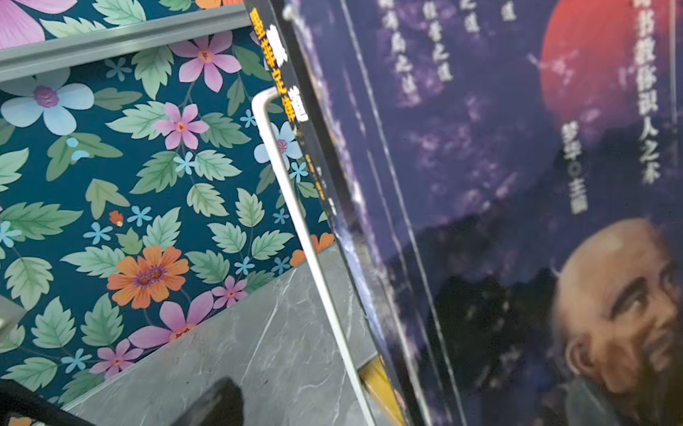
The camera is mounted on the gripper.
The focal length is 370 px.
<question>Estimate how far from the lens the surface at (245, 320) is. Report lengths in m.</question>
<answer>about 0.606 metres</answer>
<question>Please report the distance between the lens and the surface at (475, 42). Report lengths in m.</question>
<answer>about 0.083 metres</answer>
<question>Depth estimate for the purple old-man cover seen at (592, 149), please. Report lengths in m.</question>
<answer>about 0.093 metres</answer>
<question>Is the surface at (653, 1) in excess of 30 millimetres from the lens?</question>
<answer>yes</answer>
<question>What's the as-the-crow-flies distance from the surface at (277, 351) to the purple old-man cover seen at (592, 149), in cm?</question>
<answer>about 50.7 centimetres</answer>
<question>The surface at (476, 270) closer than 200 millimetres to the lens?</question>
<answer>yes</answer>
